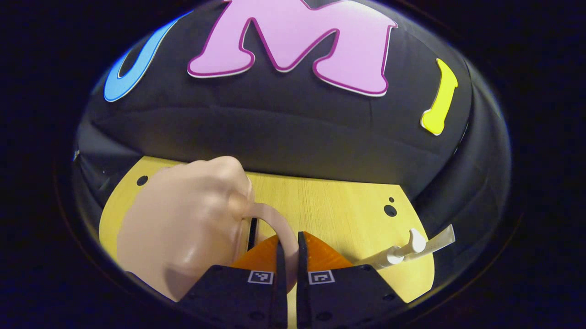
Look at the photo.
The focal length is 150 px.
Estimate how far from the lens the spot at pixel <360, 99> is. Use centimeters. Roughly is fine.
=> ~23 centimeters.
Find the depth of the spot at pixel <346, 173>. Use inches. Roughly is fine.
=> ~17 inches.
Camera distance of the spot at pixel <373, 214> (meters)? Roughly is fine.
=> ~0.37 meters.
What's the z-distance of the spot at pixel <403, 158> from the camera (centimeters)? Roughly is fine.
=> ~37 centimeters.
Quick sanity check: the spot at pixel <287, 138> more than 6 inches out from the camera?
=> Yes.
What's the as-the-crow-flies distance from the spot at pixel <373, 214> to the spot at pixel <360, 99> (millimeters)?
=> ~352 millimeters.
